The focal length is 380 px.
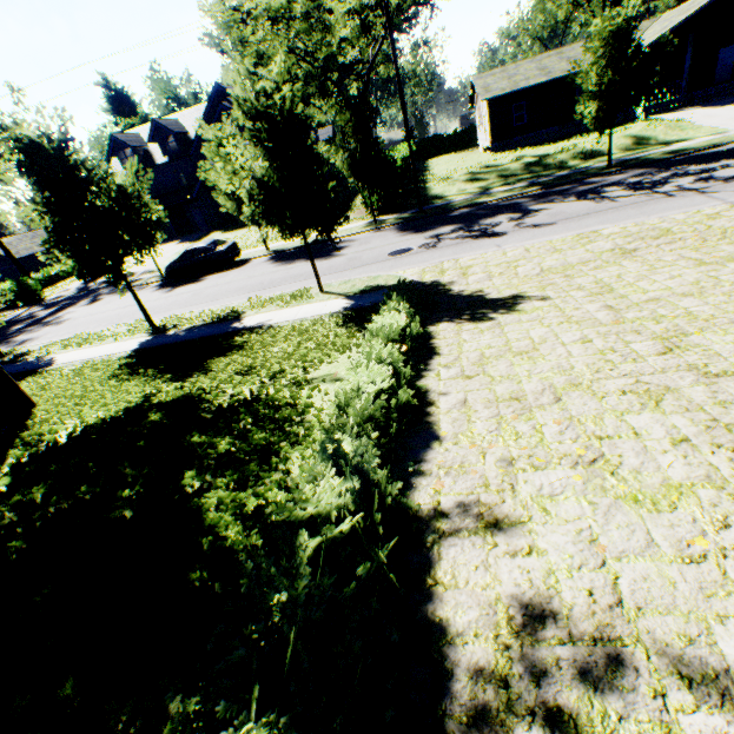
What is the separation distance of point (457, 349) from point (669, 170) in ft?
53.7

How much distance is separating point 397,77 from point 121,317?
57.7 ft

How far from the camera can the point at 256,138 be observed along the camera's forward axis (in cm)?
1003

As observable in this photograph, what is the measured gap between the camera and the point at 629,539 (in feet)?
9.14

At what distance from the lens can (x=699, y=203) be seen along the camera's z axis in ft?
36.8

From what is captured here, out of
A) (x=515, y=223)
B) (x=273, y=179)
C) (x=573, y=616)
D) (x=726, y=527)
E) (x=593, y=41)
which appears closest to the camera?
(x=573, y=616)

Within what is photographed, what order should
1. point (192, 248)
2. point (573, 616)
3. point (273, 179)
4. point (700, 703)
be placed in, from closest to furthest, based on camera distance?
point (700, 703)
point (573, 616)
point (273, 179)
point (192, 248)

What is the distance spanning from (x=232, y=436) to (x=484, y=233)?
41.9ft

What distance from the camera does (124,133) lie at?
129 ft

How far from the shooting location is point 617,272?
27.4ft

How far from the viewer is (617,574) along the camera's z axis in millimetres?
2580

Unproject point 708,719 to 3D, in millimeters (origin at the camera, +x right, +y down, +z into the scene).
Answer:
(1710, 1764, 1851)

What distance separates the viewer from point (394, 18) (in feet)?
73.6

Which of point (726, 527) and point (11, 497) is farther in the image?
point (11, 497)

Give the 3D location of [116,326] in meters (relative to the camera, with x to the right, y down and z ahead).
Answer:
(-10.76, -1.70, 16.30)

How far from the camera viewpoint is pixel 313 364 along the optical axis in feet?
24.5

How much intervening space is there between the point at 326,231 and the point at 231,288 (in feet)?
24.5

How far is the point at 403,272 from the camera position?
12755 mm

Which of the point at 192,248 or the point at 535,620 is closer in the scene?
the point at 535,620

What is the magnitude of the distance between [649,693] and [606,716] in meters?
0.28

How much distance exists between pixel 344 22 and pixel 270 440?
2474 centimetres

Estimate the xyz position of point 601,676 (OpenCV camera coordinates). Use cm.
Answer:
(133, 175, 210)

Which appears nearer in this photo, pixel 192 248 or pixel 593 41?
pixel 593 41
